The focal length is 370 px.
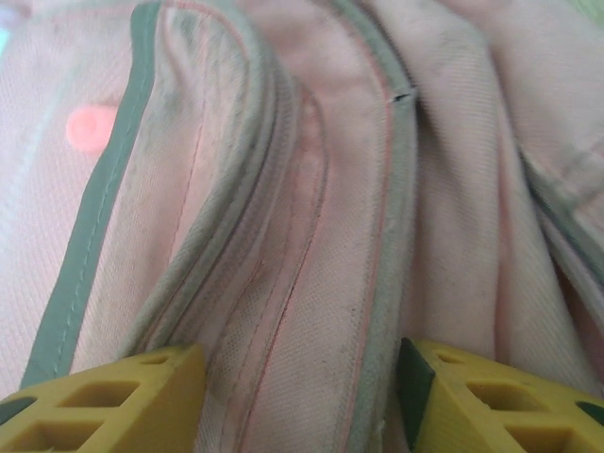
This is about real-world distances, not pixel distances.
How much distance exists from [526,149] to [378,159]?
35 mm

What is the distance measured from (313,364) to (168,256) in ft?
0.168

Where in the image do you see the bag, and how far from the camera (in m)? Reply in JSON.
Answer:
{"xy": [312, 284], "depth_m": 0.093}

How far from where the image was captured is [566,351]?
0.078 meters

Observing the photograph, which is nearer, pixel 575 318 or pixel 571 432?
pixel 571 432

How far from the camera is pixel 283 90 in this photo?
0.100m

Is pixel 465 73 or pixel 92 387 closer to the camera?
pixel 92 387

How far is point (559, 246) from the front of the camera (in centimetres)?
8.2

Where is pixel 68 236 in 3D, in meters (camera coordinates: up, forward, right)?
(-0.004, 0.116, -0.073)

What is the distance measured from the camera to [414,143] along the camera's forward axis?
9.4 centimetres

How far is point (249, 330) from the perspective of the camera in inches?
3.64

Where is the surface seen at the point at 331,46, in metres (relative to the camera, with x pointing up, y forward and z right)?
(0.053, 0.111, 0.010)

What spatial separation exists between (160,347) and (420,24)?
106 mm

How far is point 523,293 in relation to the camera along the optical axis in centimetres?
8.2

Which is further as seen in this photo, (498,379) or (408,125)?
(408,125)

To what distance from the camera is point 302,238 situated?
0.321ft

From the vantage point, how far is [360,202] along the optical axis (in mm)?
95

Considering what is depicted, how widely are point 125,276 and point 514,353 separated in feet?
0.335
